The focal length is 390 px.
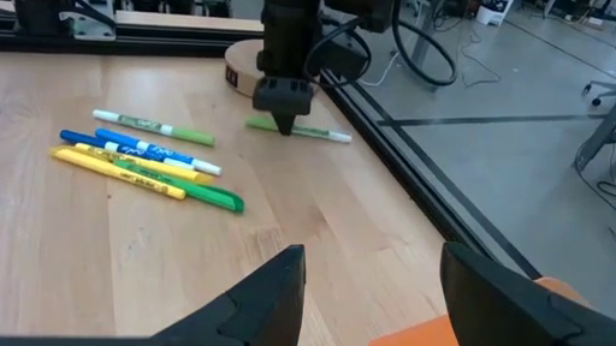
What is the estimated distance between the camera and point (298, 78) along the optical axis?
431 mm

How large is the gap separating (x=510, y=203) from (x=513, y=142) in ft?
2.28

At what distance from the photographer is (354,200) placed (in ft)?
1.34

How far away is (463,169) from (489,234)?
0.47 metres

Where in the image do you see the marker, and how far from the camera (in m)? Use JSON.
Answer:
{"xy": [313, 131], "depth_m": 0.496}

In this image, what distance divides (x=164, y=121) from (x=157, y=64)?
0.15 meters

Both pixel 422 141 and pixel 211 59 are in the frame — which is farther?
pixel 422 141

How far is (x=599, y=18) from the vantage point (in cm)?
503.9

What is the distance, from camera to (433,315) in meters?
0.31

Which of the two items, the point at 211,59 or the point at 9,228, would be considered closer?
the point at 9,228

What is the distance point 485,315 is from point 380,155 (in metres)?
0.41

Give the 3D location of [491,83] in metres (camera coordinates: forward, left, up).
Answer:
(3.108, -1.496, 0.730)

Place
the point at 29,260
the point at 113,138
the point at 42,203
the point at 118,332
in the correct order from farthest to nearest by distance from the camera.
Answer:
the point at 113,138 > the point at 42,203 > the point at 29,260 > the point at 118,332

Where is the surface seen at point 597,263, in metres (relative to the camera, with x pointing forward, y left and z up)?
(1.615, -1.279, -0.400)

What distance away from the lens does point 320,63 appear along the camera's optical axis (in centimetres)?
42.6

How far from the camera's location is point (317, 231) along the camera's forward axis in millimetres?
364

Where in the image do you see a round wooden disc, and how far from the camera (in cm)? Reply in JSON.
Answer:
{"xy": [244, 67], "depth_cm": 53.7}

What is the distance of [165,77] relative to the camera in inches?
21.45

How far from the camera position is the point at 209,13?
81.61 inches
